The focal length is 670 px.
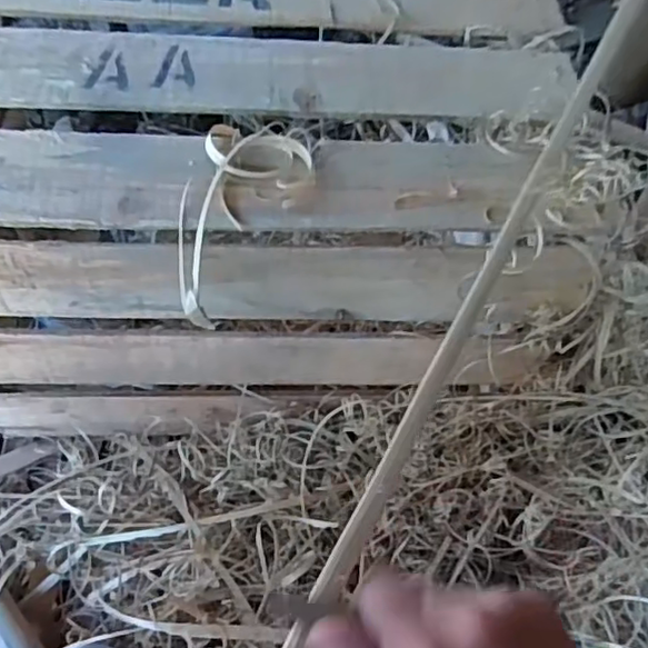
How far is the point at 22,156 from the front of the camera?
0.530 meters

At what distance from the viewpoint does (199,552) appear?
647 millimetres

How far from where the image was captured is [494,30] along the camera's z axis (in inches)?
27.13

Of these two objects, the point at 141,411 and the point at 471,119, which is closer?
the point at 471,119

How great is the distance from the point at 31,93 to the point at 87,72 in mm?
50

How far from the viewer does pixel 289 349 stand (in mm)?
640

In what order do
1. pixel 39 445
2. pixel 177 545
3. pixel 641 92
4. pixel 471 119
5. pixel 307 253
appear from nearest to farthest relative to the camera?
pixel 307 253 < pixel 471 119 < pixel 177 545 < pixel 39 445 < pixel 641 92

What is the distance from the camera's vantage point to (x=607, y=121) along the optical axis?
3.703 ft

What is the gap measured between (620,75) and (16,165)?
3.459 feet

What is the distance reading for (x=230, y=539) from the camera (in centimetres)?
66.2

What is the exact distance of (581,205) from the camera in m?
0.553

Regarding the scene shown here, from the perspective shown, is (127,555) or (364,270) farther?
(127,555)

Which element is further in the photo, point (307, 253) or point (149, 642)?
point (149, 642)

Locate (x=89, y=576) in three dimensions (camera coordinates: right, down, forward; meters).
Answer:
(-0.257, 0.276, 0.684)

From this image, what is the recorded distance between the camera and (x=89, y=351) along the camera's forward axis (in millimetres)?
633

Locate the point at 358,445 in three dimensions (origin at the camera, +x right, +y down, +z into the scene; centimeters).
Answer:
(3.4, 12.7, 68.4)

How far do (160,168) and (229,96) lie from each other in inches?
3.91

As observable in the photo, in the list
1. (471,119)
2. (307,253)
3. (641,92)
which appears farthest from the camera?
(641,92)

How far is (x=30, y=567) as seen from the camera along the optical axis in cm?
69.0

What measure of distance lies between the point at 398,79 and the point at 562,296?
0.234 metres

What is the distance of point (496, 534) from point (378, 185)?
0.363 metres

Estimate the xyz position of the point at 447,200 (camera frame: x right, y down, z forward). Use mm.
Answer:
(93, -92, 549)

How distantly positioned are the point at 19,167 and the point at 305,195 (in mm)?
222
